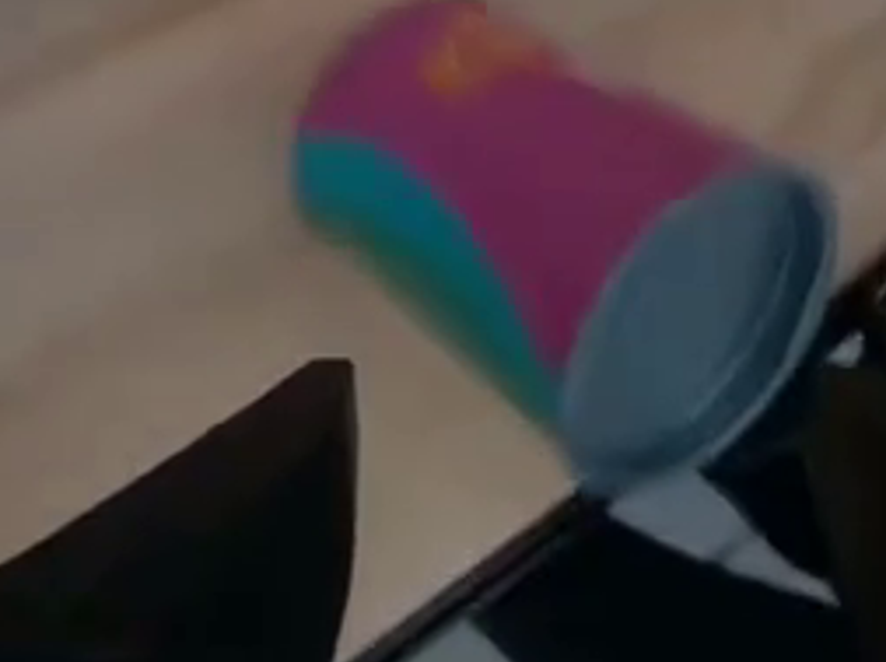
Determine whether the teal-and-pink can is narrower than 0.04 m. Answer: Nope.
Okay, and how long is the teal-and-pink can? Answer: About 0.104 m.
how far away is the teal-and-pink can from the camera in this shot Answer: About 0.172 m.
